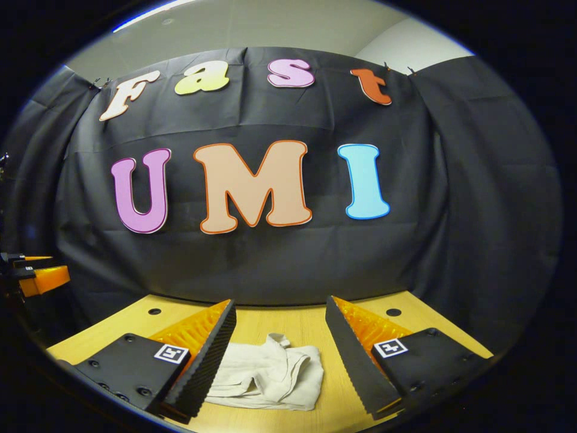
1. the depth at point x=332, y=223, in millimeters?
417
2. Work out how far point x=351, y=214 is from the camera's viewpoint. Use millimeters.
413
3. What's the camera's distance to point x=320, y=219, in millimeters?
414
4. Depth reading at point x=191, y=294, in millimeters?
427
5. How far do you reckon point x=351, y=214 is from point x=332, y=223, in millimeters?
51
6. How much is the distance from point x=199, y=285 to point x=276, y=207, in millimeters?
296
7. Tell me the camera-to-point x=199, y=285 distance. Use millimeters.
420
